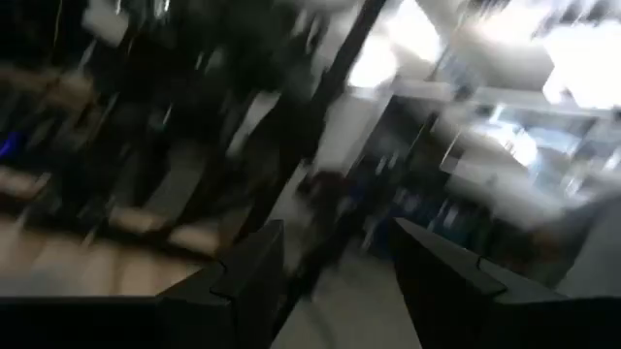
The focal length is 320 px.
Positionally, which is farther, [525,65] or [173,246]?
[525,65]

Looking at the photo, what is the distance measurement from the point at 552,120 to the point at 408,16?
1.528 meters

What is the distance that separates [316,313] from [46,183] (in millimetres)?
2427

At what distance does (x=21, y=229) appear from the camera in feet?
1.771

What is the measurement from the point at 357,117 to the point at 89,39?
264.4cm

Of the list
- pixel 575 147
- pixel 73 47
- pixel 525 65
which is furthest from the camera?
pixel 73 47

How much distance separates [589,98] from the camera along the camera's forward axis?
2.033m

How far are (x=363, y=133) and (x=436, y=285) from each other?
3785 mm

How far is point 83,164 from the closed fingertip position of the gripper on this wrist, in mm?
666

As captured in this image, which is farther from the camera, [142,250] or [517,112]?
[517,112]

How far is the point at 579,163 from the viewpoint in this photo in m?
2.714

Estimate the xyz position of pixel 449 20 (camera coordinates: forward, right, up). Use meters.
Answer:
(2.521, 1.109, 1.268)

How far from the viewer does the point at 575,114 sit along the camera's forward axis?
2.454 m

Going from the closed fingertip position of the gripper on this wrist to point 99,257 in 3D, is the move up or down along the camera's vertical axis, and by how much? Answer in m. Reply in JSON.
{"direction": "down", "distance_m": 0.130}

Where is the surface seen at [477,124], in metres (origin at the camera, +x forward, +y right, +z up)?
(3.488, 1.845, 0.590)

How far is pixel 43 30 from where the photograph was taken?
9.363ft

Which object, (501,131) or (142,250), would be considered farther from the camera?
(501,131)

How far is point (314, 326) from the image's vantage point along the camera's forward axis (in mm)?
2498

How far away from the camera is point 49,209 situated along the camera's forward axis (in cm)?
59.5

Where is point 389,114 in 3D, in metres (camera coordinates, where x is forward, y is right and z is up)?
(3.723, 0.911, 0.742)

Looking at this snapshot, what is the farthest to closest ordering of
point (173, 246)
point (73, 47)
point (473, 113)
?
point (473, 113), point (73, 47), point (173, 246)

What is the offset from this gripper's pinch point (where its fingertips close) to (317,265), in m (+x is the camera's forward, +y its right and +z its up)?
(0.799, 0.005, -0.235)

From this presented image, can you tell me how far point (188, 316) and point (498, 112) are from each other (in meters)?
3.632

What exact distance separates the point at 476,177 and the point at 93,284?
3.727m

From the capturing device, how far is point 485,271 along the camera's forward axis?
6.7 centimetres

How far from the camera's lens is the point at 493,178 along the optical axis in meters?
3.442

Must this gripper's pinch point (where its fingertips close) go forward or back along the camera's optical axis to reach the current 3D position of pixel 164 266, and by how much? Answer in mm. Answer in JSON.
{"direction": "forward", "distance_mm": 550}
